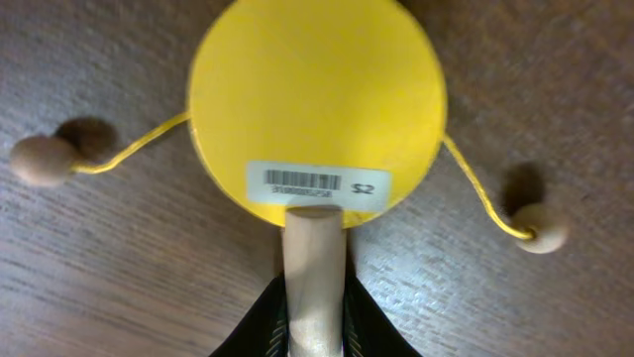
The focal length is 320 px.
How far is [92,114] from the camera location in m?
0.07

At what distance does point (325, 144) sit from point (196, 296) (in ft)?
0.21

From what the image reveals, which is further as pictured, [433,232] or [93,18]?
[433,232]

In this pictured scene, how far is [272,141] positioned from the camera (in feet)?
0.22

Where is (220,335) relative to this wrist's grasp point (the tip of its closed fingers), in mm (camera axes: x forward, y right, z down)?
(10, -31, 18)

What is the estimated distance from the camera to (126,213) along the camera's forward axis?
8.5cm

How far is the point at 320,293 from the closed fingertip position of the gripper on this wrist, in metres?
0.02

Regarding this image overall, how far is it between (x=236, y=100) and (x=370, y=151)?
1.17 inches

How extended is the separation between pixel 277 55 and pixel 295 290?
55 millimetres

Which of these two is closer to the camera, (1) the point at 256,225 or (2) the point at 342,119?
(2) the point at 342,119

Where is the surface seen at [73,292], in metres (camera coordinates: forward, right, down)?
(0.098, -0.075, 0.035)

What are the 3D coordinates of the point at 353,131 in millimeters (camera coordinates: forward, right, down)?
(67, 7, -10)

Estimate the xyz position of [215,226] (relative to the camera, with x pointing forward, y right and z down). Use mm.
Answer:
(86, -28, 13)

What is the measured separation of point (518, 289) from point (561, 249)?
0.055 feet

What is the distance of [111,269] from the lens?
3.67 inches

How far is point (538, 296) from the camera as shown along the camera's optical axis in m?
0.10

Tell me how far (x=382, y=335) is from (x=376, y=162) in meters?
0.04

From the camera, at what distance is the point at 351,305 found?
2.98 inches

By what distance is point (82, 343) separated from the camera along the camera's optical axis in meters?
0.11

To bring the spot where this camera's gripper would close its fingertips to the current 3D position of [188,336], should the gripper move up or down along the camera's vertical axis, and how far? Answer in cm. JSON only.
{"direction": "down", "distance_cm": 1.9}

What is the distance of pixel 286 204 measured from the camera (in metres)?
0.07

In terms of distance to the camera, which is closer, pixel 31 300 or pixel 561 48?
pixel 561 48

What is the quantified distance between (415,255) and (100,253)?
0.09 metres

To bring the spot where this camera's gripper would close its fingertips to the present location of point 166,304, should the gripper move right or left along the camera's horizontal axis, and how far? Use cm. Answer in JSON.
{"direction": "left", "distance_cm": 4.6}

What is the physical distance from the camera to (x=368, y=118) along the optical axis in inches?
2.58
